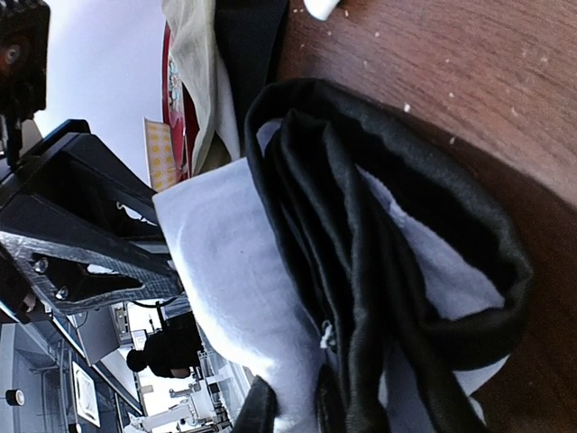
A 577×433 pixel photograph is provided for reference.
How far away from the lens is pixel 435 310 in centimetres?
6.3

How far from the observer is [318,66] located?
0.329 feet

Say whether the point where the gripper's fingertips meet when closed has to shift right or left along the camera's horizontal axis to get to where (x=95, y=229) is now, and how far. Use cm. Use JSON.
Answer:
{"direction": "left", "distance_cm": 8.0}

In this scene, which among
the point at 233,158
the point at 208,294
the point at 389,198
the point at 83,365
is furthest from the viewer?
the point at 83,365

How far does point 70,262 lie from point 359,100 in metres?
0.138

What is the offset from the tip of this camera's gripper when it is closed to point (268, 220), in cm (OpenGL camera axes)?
(-1.0, 5.3, -1.3)

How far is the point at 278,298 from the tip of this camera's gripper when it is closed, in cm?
2.9

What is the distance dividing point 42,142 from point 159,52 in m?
0.373

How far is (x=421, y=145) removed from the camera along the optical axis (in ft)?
0.205

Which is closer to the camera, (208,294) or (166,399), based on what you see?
(208,294)

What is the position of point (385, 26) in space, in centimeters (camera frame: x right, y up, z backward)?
(2.5, 5.0, -6.8)

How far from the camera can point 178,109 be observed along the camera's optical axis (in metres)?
0.334

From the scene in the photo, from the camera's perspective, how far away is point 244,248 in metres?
0.104

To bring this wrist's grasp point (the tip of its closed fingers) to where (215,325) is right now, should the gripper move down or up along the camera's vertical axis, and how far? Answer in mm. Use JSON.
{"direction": "up", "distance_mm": 19}

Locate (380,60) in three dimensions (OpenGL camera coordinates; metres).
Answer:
(0.024, 0.042, -0.073)

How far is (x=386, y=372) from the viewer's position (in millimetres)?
65

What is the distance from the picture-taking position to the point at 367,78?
0.263 feet

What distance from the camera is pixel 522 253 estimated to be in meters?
0.045

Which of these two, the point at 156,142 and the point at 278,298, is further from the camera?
the point at 156,142

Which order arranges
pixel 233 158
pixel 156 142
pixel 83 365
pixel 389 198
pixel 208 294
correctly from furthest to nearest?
1. pixel 83 365
2. pixel 156 142
3. pixel 233 158
4. pixel 208 294
5. pixel 389 198

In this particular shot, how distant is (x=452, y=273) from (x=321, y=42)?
8.5 centimetres

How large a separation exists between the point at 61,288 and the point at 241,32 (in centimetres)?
14.2

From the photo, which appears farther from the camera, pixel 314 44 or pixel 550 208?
pixel 314 44

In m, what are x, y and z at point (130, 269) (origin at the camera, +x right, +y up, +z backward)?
(-0.063, -0.021, -0.107)

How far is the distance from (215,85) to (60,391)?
447.2 cm

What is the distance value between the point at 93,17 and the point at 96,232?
0.431 metres

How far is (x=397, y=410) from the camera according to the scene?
0.200 ft
